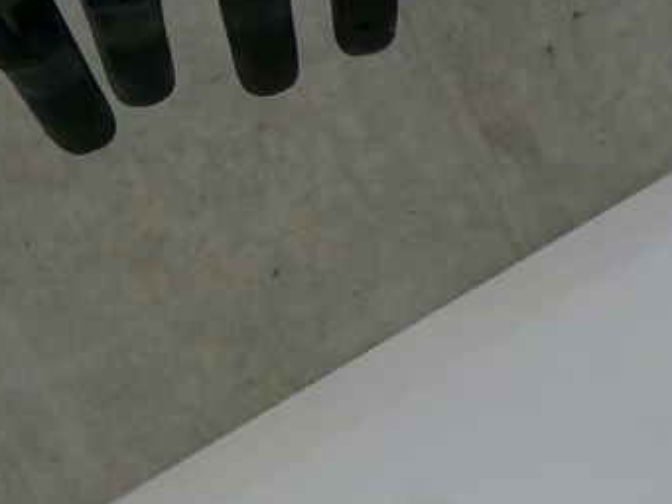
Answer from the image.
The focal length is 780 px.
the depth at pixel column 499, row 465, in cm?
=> 34.9 cm.
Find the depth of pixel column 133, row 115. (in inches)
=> 25.3 in.
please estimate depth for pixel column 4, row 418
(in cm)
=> 63.8 cm.
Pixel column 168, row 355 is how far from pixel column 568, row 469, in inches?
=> 16.4 in.
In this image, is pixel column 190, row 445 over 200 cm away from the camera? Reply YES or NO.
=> NO.
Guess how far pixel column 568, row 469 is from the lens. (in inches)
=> 12.3 in.
